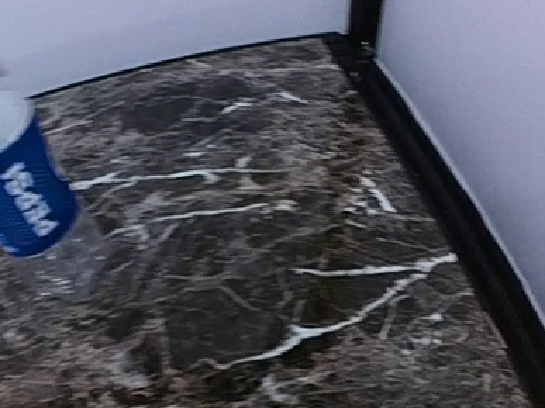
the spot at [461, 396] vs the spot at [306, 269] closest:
the spot at [461, 396]
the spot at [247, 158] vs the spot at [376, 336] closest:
the spot at [376, 336]
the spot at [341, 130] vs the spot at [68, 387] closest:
the spot at [68, 387]
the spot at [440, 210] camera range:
38.1 centimetres
